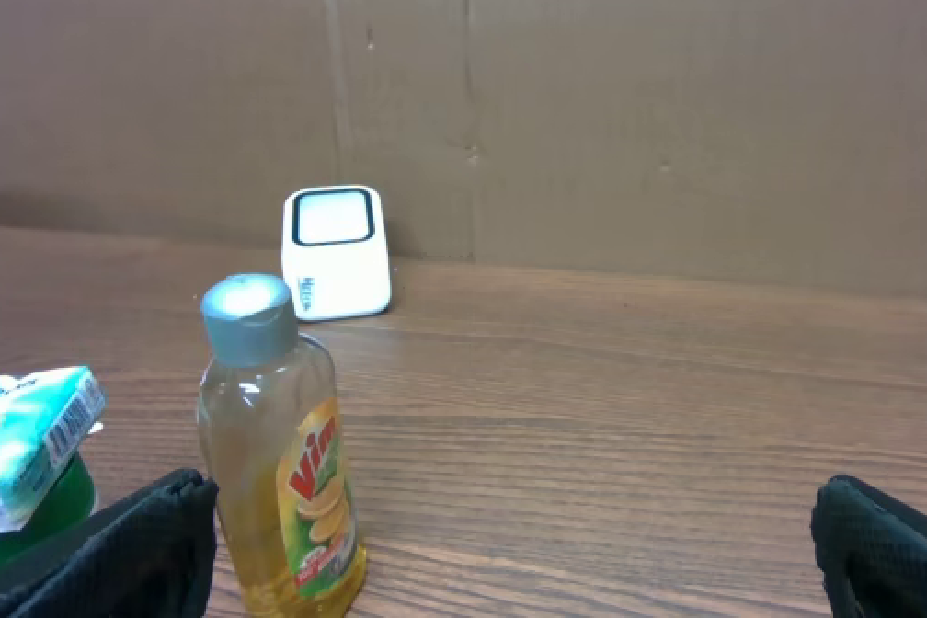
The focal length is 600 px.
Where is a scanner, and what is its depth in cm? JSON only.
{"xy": [337, 251], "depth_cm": 52.0}
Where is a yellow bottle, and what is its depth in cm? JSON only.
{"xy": [278, 453], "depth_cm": 22.6}
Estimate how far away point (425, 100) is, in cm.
59.3
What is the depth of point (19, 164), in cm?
73.0
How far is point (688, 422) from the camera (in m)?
0.409
